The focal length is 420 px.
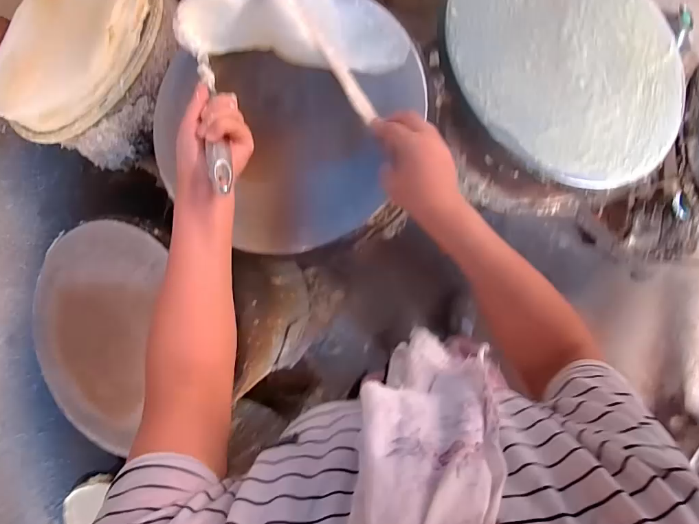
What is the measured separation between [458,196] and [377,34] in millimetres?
239

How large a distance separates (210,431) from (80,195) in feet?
3.119

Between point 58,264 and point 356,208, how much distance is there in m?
0.468

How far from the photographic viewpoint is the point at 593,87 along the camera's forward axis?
1.518ft

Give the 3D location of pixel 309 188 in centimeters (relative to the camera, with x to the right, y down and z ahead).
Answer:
(-4.9, -9.1, 51.5)

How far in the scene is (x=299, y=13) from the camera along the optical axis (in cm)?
46.8

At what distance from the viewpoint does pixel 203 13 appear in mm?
488

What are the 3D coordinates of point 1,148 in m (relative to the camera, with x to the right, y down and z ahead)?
(-0.792, -0.254, 0.702)

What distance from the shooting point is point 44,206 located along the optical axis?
0.853 meters

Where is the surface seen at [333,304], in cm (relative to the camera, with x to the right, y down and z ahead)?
(-3.8, 10.2, 101.7)

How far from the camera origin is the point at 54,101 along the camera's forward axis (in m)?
0.511

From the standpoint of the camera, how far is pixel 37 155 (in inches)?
31.84

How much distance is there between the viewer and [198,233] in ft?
1.209

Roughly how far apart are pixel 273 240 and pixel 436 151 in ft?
0.770

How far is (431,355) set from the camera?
0.353m

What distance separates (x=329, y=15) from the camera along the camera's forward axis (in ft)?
1.561
